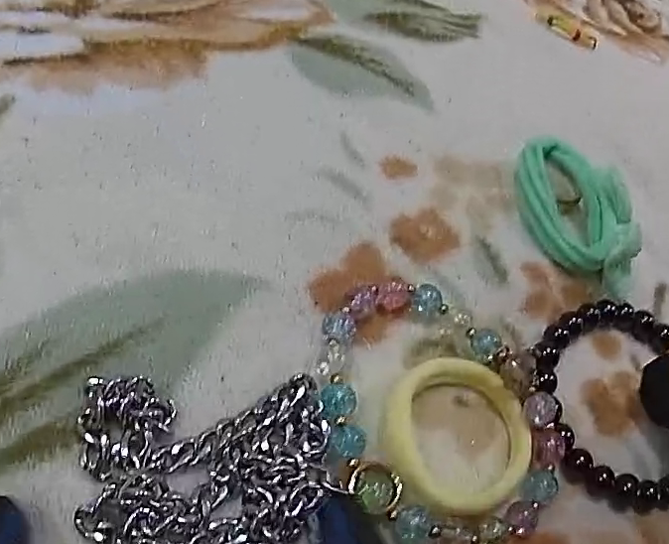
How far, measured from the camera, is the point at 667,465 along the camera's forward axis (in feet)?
0.473

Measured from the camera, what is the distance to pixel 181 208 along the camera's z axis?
14.9 centimetres

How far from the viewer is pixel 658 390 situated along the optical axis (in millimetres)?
143

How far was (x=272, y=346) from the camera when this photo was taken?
135 mm

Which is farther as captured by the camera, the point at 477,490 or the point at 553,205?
the point at 553,205

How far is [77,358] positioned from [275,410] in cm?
4.4

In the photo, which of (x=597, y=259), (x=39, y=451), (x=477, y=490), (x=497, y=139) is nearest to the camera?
(x=39, y=451)

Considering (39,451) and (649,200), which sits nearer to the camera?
(39,451)

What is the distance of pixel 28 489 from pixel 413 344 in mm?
92

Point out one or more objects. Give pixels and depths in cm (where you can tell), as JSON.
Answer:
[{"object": "floral blanket", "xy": [125, 150], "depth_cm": 15.6}, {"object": "pastel bead bracelet", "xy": [438, 408]}, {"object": "silver chain", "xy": [204, 482]}]

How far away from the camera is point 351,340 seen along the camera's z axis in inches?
5.55

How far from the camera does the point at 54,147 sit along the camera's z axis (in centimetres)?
15.2

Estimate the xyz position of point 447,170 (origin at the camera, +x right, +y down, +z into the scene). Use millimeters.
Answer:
(35, -31, 183)

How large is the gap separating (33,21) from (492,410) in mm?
186

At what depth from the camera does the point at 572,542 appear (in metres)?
0.125

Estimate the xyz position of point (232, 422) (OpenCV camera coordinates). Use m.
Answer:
(-0.021, 0.031, 0.122)

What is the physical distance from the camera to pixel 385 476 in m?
0.124

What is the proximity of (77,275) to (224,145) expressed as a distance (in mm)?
57
